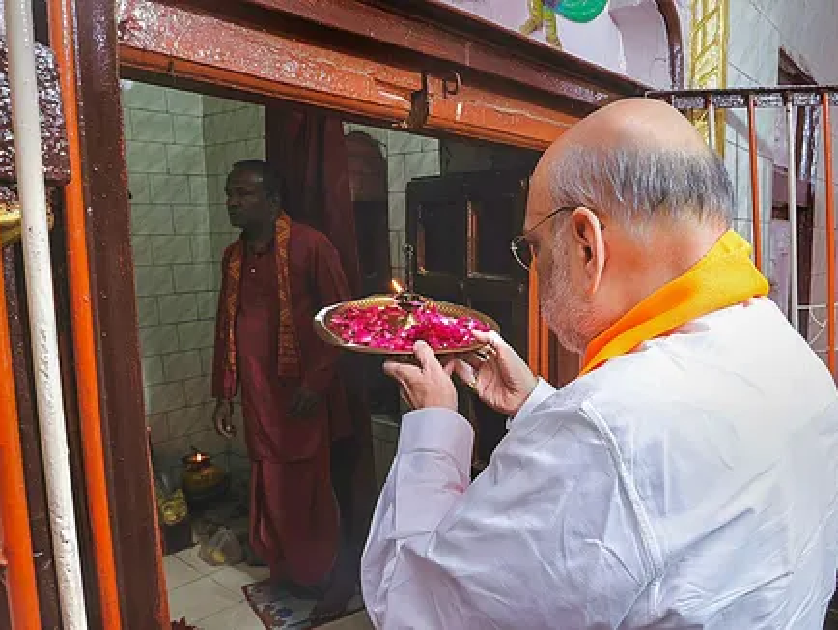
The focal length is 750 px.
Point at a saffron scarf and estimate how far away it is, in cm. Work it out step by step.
Location: (684, 300)
Opposite edges: (580, 373), (750, 259)
Span in pixels = sqrt((750 - 580)^2 + (373 - 259)^2) = 205 px
Actual span: about 18.2 cm
Distance = focal length * actual span / span in pixels = 750 * 18.2 / 205 = 66.6 cm
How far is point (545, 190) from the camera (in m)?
0.72
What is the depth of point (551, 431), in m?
0.61
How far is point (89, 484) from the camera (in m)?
0.61
